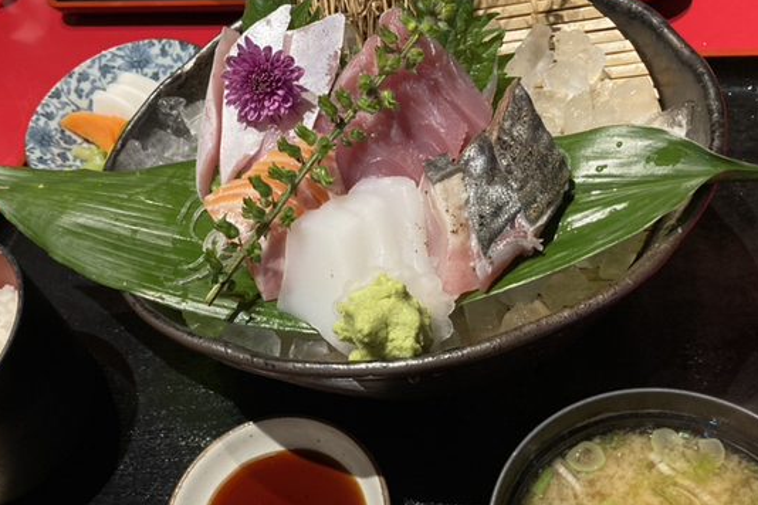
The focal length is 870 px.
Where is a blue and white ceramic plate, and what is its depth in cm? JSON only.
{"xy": [88, 82], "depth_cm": 54.7}
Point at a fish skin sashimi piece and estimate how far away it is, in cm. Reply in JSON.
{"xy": [493, 197], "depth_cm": 31.8}
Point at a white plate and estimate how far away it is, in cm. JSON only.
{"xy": [205, 491], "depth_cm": 36.5}
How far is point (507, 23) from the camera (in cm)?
40.6
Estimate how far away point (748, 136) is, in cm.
39.5
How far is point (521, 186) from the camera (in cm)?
31.7
